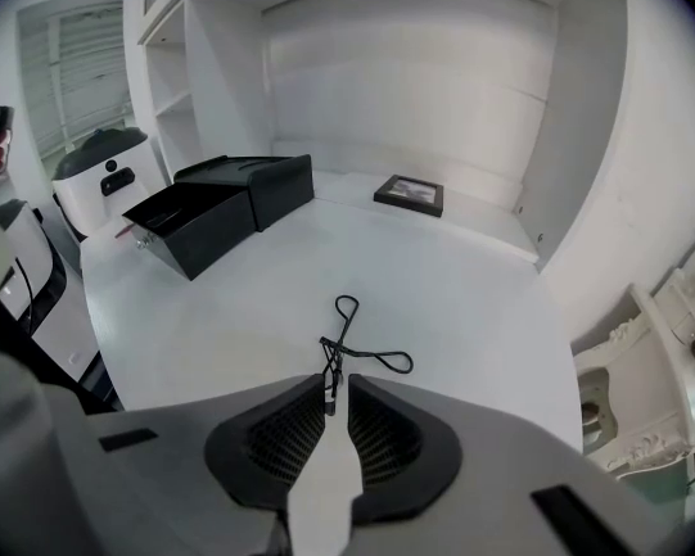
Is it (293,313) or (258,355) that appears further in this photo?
(293,313)

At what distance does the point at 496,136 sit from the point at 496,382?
17.89 inches

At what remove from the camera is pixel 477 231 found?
0.27 metres

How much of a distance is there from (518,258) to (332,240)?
0.909 ft

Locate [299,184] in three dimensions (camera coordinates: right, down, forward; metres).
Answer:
(-0.077, -0.155, 0.299)

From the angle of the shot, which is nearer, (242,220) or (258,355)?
(258,355)

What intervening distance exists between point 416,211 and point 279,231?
214 mm

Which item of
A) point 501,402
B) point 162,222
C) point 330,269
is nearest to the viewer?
point 501,402

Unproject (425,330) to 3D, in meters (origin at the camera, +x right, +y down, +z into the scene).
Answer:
(0.067, 0.045, 0.158)

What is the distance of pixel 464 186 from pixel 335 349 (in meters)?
0.45

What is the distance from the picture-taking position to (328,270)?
0.20 m

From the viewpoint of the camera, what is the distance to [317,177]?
1.498ft

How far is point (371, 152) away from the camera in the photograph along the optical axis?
433mm

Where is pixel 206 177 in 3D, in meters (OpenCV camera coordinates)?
(-0.236, -0.172, 0.264)

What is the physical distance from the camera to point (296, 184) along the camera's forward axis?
0.953ft

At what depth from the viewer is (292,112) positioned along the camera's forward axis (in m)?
0.44

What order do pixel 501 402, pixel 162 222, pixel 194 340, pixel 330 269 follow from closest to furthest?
1. pixel 501 402
2. pixel 194 340
3. pixel 330 269
4. pixel 162 222

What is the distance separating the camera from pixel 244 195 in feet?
0.71

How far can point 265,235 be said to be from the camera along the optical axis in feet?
0.82

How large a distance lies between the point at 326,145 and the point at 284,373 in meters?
0.54

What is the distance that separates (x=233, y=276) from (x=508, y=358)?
281mm

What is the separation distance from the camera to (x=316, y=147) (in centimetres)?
47.9
